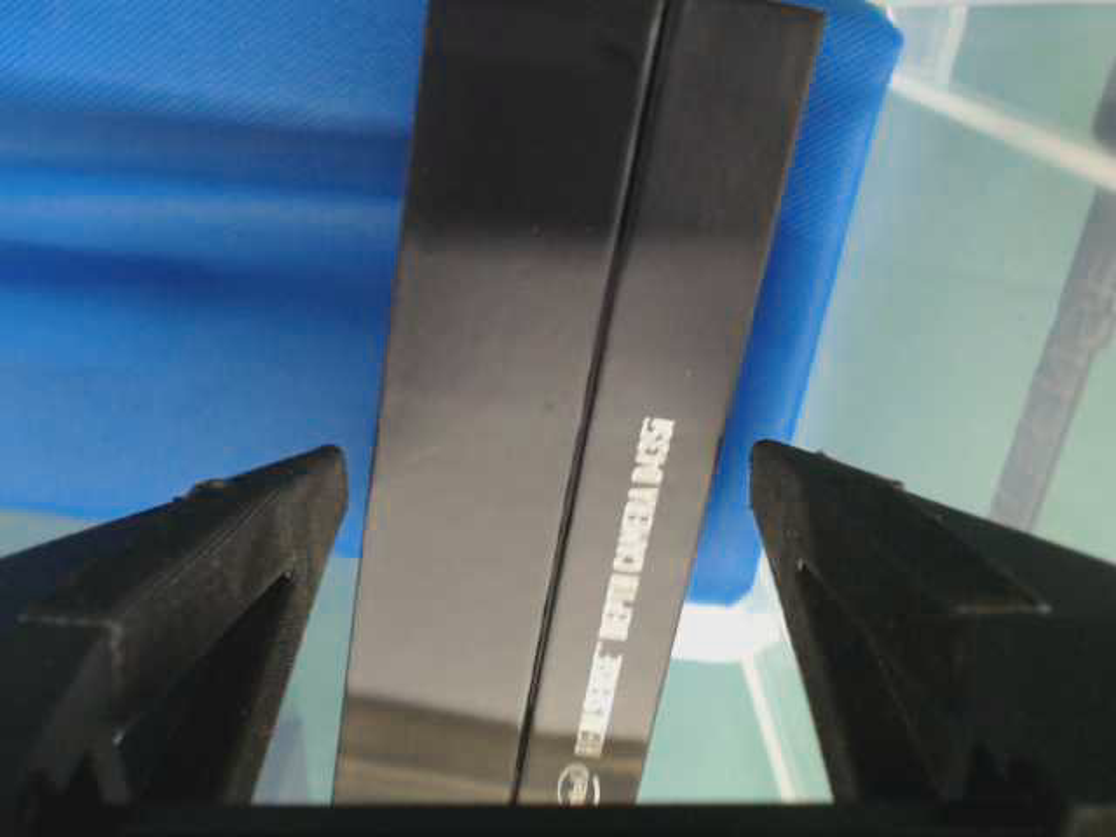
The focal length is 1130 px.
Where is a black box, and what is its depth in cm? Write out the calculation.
Position in the image: (602, 152)
Edges: (383, 381), (722, 423)
Size in pixels = √((722 - 383)² + (423 - 381)²) = 342 px
Real size ≈ 5.2 cm
Depth = focal length · real size / size in pixels = 1130 · 5.2 / 342 = 17.2 cm
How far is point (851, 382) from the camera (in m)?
0.259
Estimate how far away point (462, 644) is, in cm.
18.5
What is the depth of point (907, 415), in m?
0.246
